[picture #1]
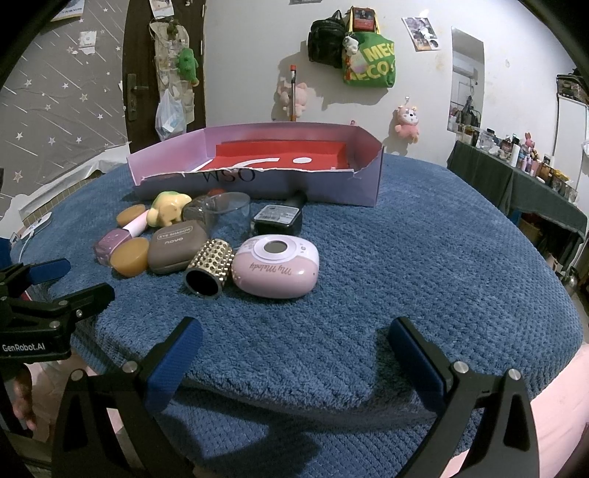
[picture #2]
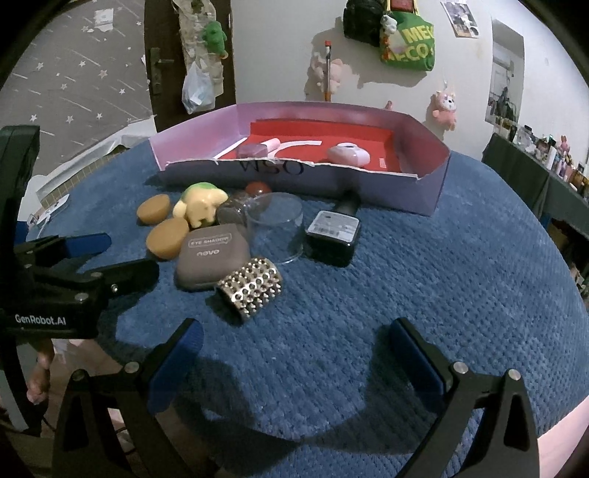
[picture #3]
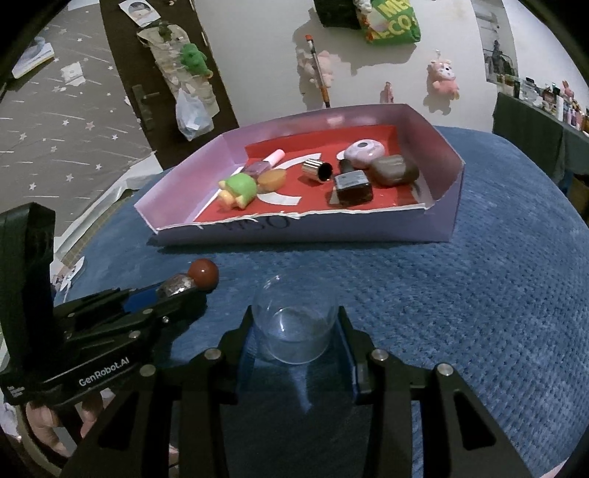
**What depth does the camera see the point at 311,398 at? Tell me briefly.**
I'd say 4.2 in.

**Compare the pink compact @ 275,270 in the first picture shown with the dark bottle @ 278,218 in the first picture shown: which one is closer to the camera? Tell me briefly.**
The pink compact is in front.

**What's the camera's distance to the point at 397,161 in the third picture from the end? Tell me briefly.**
It's 16.6 in away.

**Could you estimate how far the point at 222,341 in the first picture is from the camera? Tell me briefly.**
The camera is 4.2 in from the point at 222,341 in the first picture.

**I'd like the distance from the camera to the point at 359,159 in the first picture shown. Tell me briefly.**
It's roughly 12.9 in from the lens.

